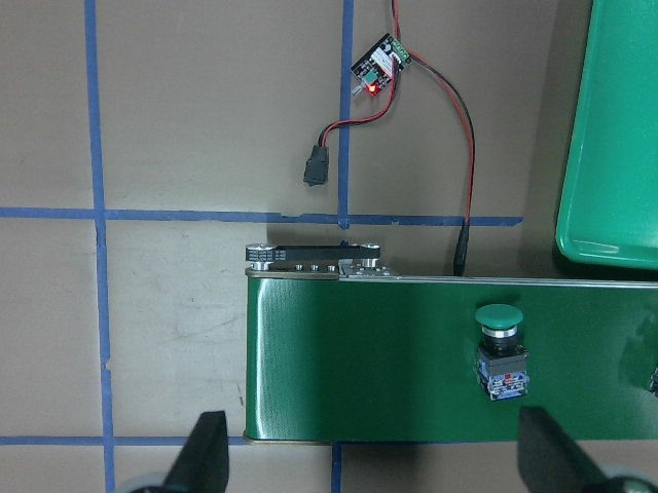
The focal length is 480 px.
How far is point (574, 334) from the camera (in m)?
0.426
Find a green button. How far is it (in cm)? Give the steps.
Position in the image: (491, 315)
Edges: (475, 316), (522, 316)
Size in the image = 522 − 475 = 47 px
Physical size ≈ 3.9 cm
Depth = focal length × physical size ÷ size in the image = 480 × 3.9 ÷ 47 = 39.8 cm
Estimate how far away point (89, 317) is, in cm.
49.1
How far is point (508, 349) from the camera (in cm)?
41.6
